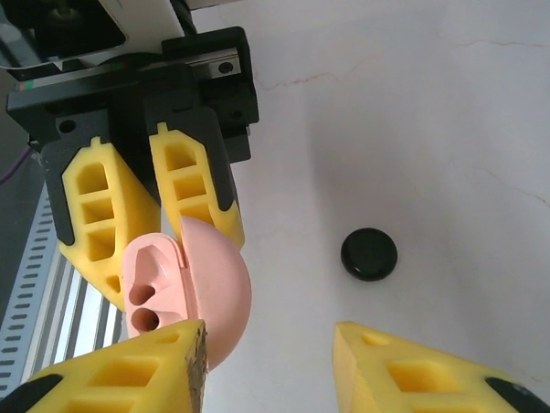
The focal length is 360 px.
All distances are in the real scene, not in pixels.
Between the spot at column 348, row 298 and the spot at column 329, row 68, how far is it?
0.292m
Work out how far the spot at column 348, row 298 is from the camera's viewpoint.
0.319m
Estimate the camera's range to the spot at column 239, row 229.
0.131m
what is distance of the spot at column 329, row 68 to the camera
0.457m
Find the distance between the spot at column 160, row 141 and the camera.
0.128m
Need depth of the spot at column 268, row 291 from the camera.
0.333m
